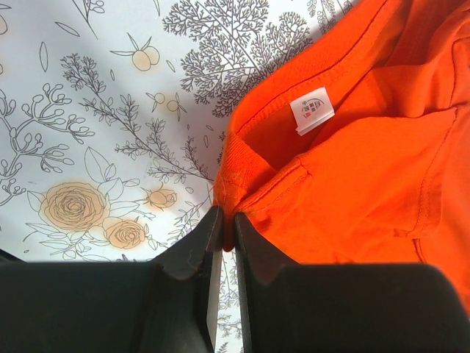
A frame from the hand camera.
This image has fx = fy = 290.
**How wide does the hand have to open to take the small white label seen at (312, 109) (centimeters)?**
2.6 cm.

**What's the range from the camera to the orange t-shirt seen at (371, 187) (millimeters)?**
254 mm.

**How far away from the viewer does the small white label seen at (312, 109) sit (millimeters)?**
195 mm.

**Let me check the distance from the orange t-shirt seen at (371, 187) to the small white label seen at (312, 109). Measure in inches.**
4.2 in.

